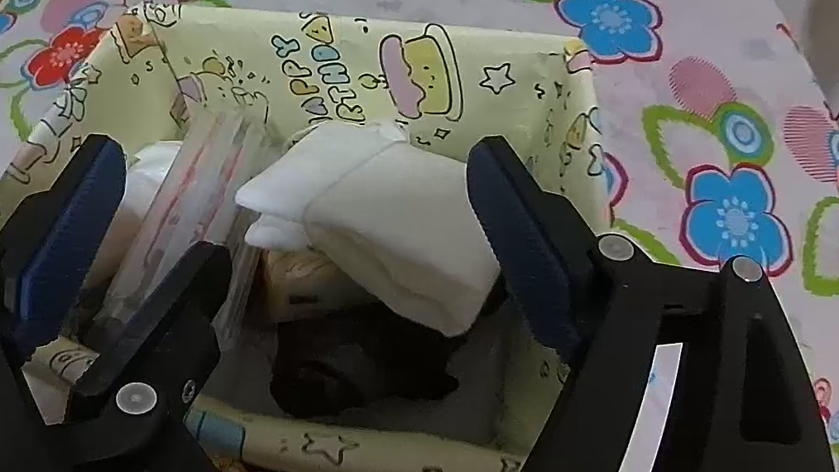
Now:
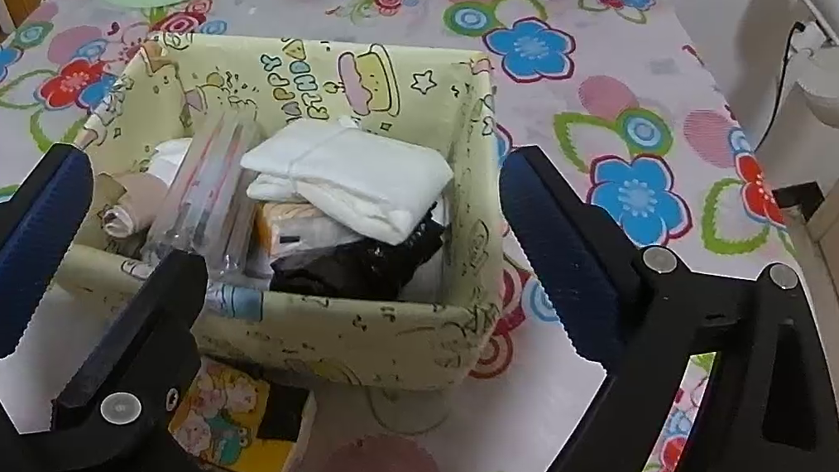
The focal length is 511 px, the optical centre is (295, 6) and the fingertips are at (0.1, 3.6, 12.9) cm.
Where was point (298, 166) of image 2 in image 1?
[315, 208]
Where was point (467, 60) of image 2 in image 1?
[559, 50]
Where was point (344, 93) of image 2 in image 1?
[387, 90]
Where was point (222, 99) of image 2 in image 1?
[224, 90]
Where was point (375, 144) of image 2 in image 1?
[424, 174]
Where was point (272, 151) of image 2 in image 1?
[281, 182]
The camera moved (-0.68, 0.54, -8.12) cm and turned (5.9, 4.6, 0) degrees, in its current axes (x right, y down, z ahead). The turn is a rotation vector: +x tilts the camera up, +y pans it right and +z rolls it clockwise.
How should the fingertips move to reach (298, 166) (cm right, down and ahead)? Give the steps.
In image 1: (315, 208)
Lens distortion: small
With the camera's turn undone = (315, 208) rotated by (-5.9, -4.6, 0) degrees = (274, 272)
Parallax in y = 272 - 166 = 106 px
Pixels from centre = 272 - 6 = 266 px
Depth = (focal length * move down - pixels from centre * move ahead) / parallax = (511 * 0.54 - 266 * (-8.12)) / 106 = (275.94 - (-2159.92)) / 106 = 2435.86 / 106 = 23.0 cm
Right of the camera ~ 0.2 cm
Down from the camera ~ 7.4 cm
From the fingertips = (right, down, depth) - fingertips = (0.2, 7.4, 23.0) - (0.1, 3.6, 12.9) = (0.1, 3.8, 10.1) cm
Between the fingers? no
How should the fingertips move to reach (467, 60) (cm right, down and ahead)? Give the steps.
In image 1: (559, 50)
Lens distortion: too large to triangulate
Depth ~ 25.4 cm
Right of the camera ~ 8.9 cm
Down from the camera ~ 2.8 cm
From the fingertips = (right, down, depth) - fingertips = (8.9, 2.8, 25.4) - (0.1, 3.6, 12.9) = (8.8, -0.8, 12.5) cm
Between the fingers? no
